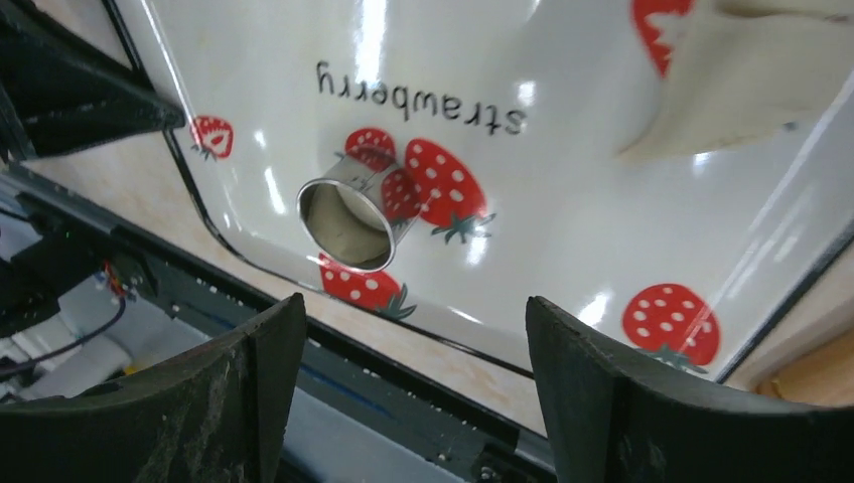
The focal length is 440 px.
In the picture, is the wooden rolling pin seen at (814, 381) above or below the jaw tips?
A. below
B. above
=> A
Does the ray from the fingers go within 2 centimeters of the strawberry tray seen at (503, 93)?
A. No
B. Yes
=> A
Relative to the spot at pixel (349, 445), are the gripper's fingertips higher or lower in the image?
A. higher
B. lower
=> A
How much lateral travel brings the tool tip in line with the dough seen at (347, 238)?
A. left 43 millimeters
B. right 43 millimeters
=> A
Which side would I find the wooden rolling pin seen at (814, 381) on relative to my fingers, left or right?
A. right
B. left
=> A
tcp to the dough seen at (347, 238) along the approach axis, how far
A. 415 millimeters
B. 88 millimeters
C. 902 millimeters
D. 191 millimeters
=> B
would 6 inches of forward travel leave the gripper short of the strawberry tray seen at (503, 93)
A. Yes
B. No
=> B
